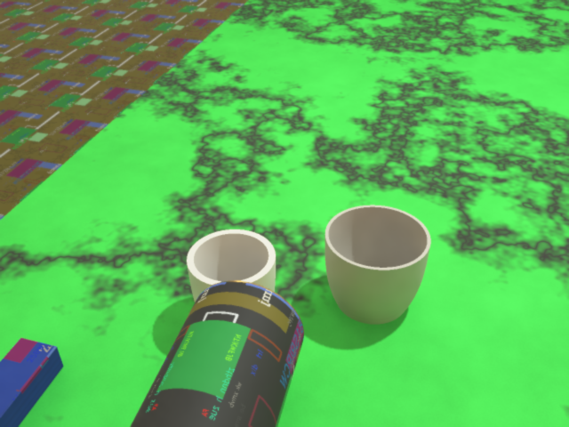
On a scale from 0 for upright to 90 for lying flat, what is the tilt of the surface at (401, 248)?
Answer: ~8°
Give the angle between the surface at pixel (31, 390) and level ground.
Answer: ~90°
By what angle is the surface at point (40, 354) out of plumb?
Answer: ~90°
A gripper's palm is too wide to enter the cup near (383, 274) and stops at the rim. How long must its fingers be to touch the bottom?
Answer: ~47 mm
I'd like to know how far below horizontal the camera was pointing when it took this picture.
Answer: ~36°
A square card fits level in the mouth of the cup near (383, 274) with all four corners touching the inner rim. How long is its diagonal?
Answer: ~62 mm
